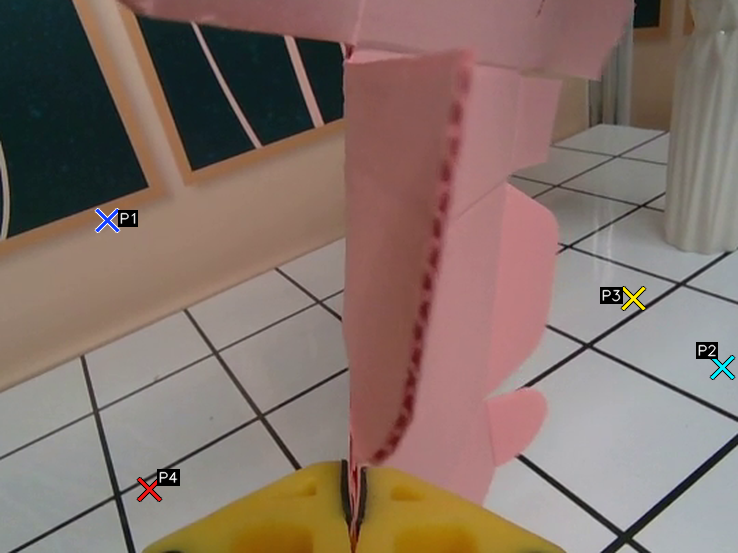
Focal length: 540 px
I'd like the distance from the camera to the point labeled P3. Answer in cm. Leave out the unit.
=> 39.6
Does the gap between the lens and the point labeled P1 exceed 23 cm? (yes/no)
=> yes
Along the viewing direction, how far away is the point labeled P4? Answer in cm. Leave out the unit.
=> 32.0
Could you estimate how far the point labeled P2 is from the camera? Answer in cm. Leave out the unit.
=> 32.1
